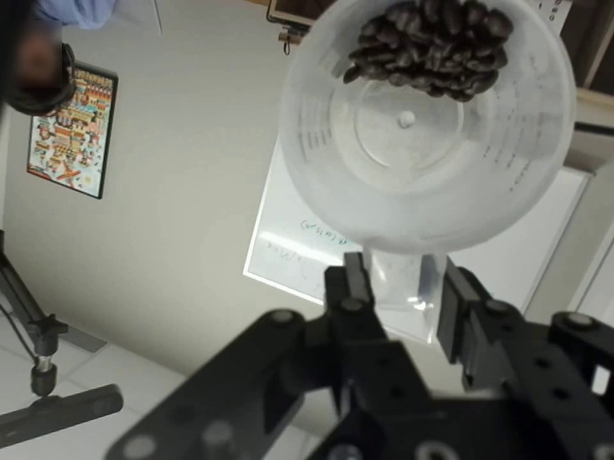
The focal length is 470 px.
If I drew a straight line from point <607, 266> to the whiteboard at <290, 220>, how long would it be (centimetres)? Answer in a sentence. The segment joining point <607, 266> and the whiteboard at <290, 220> has a length of 137 cm.
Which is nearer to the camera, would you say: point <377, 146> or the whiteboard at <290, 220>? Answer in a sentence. In the comparison between point <377, 146> and the whiteboard at <290, 220>, the closer to the camera is point <377, 146>.
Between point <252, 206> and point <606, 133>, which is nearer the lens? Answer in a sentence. Between point <252, 206> and point <606, 133>, the nearer to the camera turns out to be point <606, 133>.
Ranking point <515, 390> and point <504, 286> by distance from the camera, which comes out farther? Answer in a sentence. Of point <515, 390> and point <504, 286>, the one farther from the camera is point <504, 286>.
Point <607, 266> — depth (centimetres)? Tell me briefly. The depth of point <607, 266> is 172 cm.
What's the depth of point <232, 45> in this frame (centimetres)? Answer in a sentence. From where the picture was taken, point <232, 45> is about 220 cm away.
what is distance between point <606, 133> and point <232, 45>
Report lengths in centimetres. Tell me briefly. The Euclidean distance from point <606, 133> to point <232, 45> measures 158 cm.
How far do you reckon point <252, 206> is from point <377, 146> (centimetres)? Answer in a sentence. The direct distance between point <252, 206> and point <377, 146> works out to 231 cm.
